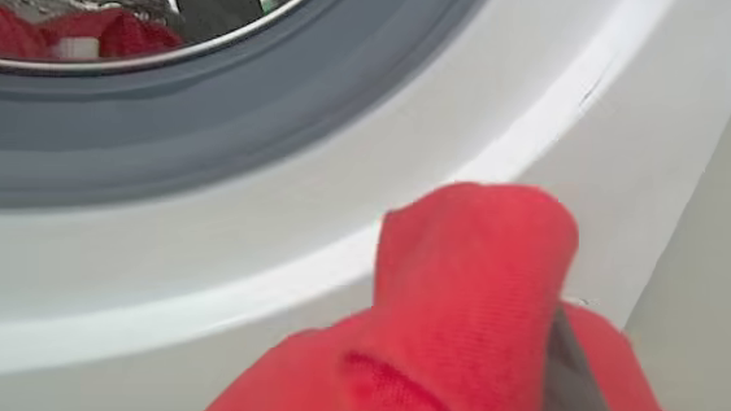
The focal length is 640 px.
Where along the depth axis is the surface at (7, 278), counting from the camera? 0.305 m.
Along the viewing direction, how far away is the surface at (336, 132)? 0.300 m.
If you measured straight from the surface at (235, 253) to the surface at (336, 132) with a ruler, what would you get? 0.083 m.
